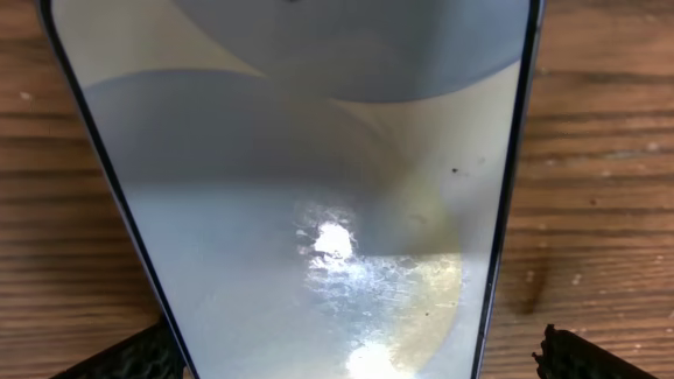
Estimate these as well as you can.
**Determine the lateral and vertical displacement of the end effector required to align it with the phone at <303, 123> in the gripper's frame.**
left: 11mm; up: 55mm

